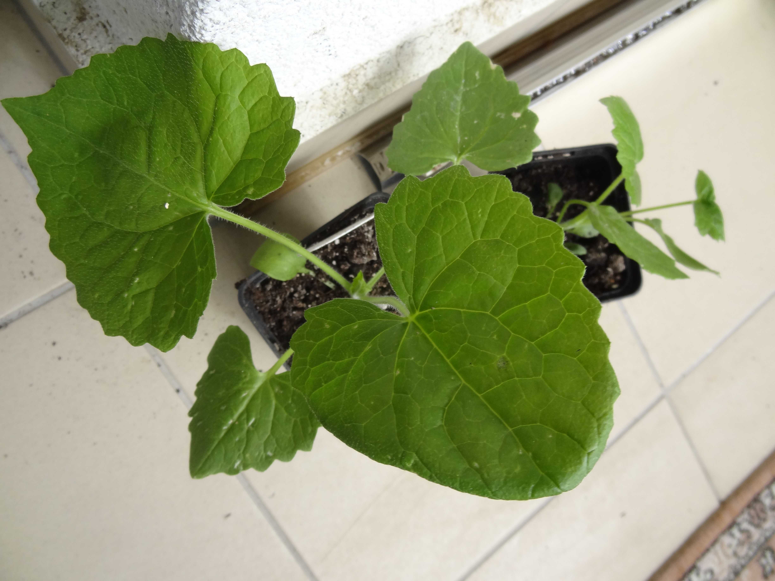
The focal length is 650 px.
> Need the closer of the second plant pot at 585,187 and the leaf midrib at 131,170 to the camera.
The leaf midrib.
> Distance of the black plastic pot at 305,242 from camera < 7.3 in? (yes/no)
No.
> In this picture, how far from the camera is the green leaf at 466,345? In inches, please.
9.8 in.
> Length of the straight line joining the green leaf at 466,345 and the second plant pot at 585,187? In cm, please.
21.6 cm.
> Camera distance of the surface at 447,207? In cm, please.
25.2 cm.
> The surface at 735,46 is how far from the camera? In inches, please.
21.0 in.
